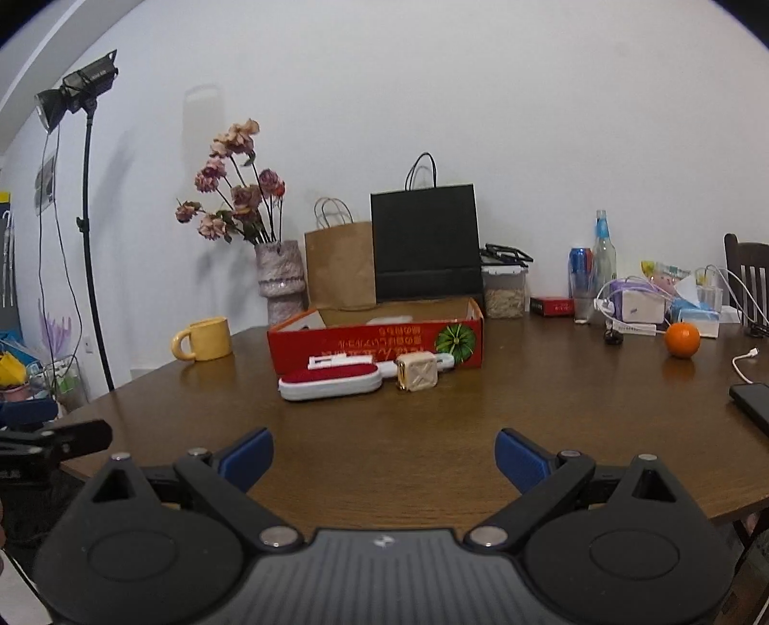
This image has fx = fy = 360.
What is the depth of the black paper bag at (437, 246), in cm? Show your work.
Physical span: about 24.8 cm
Opposite edges: (373, 250), (478, 244)
Apparent span = sqrt((478 - 373)^2 + (250 - 244)^2) = 105 px
Depth = focal length * physical span / apparent span = 360 * 24.8 / 105 = 85.0 cm
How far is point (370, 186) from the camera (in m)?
0.899
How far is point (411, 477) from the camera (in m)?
0.268
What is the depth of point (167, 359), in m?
1.233
